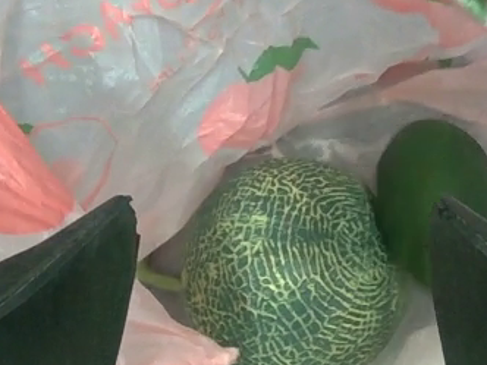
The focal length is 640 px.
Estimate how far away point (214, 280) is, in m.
0.303
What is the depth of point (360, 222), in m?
0.304
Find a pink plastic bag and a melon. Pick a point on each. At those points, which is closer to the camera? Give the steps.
Pink plastic bag: at (216, 16), depth ≈ 25.0 cm
Melon: at (294, 296), depth ≈ 28.8 cm
Comparison: 25.0 < 28.8
Closer to the camera: pink plastic bag
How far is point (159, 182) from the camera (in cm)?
30.6
